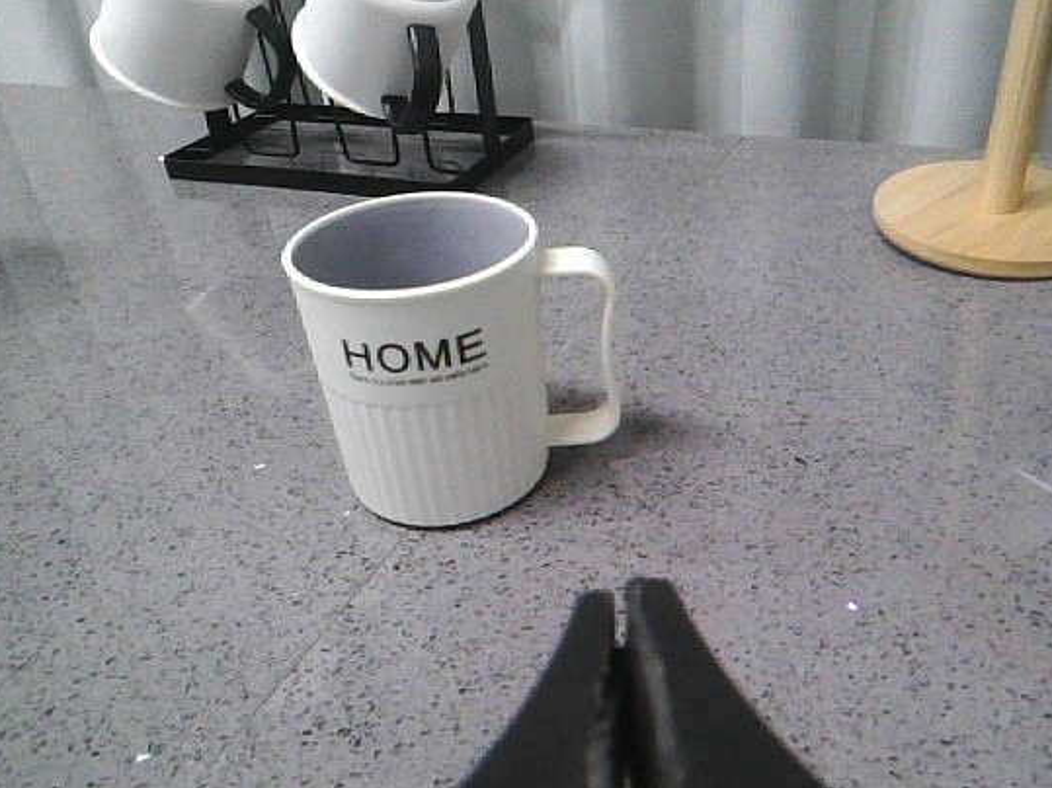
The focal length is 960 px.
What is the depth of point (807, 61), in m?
0.662
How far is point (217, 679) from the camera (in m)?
0.291
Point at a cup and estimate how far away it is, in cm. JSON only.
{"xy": [426, 344], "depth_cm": 29.6}
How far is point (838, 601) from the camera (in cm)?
30.3
